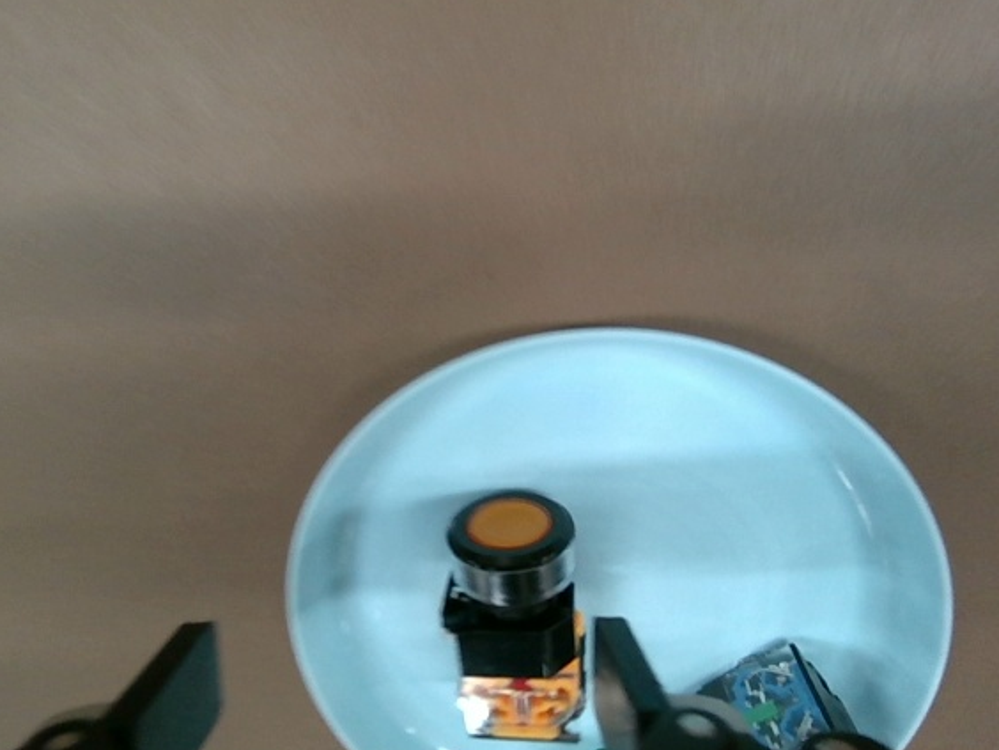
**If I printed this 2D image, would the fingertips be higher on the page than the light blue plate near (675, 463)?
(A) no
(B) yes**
(A) no

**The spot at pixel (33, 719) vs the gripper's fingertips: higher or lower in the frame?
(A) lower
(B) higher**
(A) lower

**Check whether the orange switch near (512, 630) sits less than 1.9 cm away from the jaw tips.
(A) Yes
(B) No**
(B) No

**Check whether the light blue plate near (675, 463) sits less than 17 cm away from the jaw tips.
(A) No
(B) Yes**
(B) Yes

